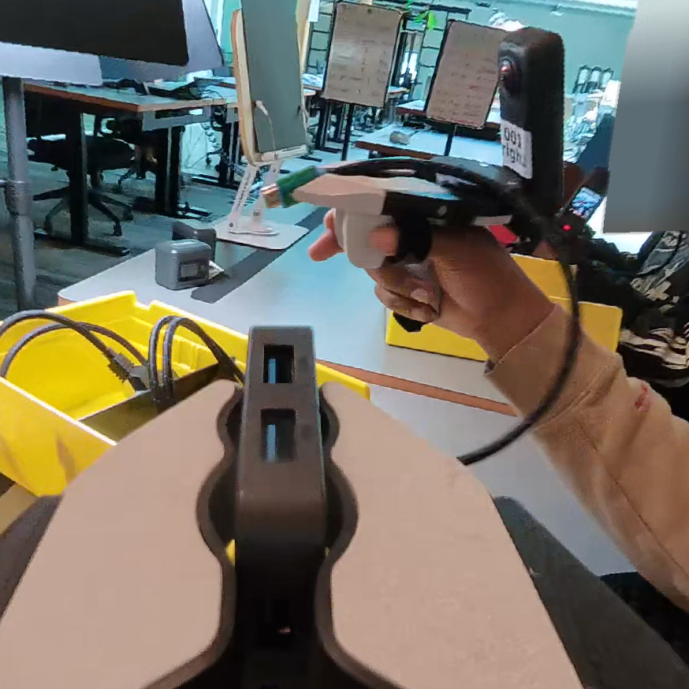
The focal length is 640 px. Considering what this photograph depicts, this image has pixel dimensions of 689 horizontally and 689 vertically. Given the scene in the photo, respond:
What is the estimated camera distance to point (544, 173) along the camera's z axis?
447 millimetres

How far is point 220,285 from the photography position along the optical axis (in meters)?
0.980

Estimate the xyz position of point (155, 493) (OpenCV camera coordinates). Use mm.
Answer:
(-29, 23, 90)

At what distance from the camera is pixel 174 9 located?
0.524m

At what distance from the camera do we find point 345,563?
0.263ft

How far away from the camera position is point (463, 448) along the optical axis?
66.9 cm

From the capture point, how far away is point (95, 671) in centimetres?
6.2

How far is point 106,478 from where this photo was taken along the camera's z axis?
0.093 m

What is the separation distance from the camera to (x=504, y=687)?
0.215 feet

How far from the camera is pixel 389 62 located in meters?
2.591
